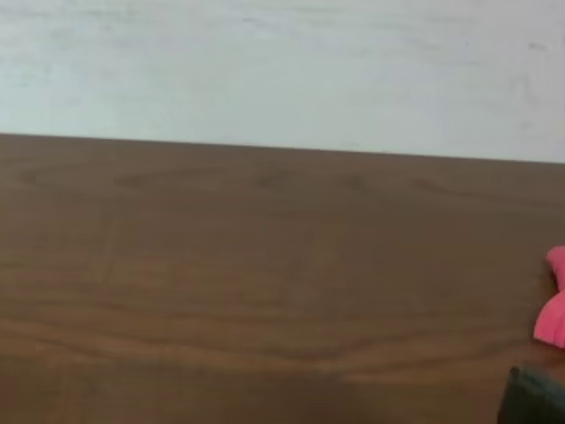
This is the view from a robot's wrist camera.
Q: Guess how far the white wall at (243, 29) is from the lens. Answer in centimetres.
A: Around 54 cm
Q: Guess how far the surface at (97, 114) is from the lens. Answer in centimetres.
A: Around 58 cm
Q: Guess how far the surface at (549, 335) is from the lens. Answer in centimetres.
A: Around 36 cm
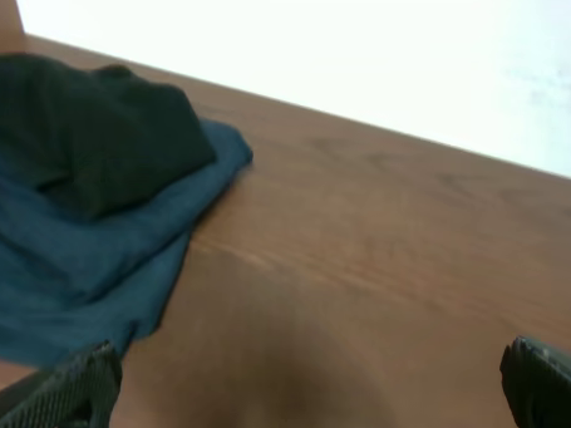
Q: Guess how far the black garment at (84, 116) is from the lens. Answer in centimetres.
A: Around 36 cm
Q: Guess how far the surface at (525, 240) is from the lens. Answer in centimetres.
A: Around 51 cm
Q: Guess how far the blue cloth at (10, 261) is from the lens. Answer in centimetres.
A: Around 33 cm
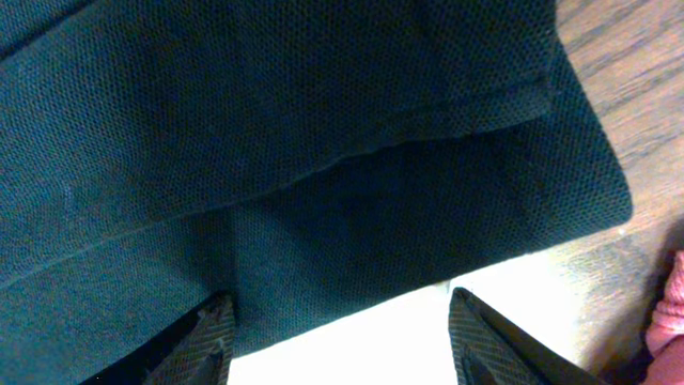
Q: Guess how far the shirt at (267, 160) is from the lens. Answer in centimetres.
A: Around 8 cm
Q: Guess how far the surface at (623, 59) is from the lens. Answer in centimetres.
A: Around 7 cm
Q: Guess how far the surface at (239, 257) is from the lens. Answer in centimetres.
A: Around 9 cm
